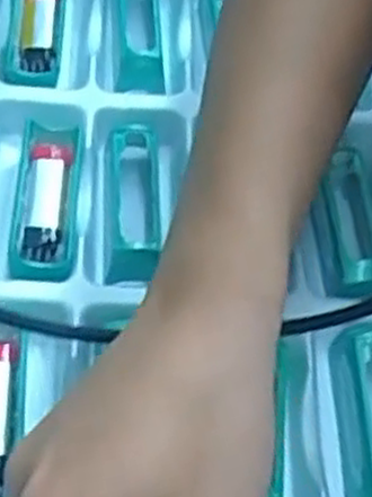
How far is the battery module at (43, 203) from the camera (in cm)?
41.4
